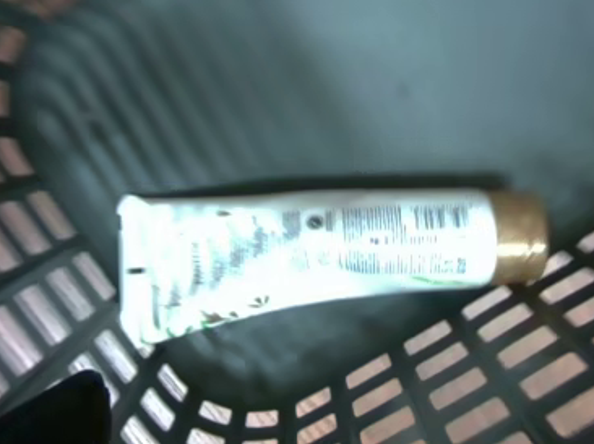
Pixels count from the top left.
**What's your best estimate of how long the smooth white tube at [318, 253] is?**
roughly 0.213 m

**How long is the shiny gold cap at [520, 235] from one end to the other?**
roughly 0.047 m

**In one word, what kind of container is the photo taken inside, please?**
Basket

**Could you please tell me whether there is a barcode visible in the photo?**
Yes, there is a barcode.

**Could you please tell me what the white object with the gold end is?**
A squeeze tube with a cap

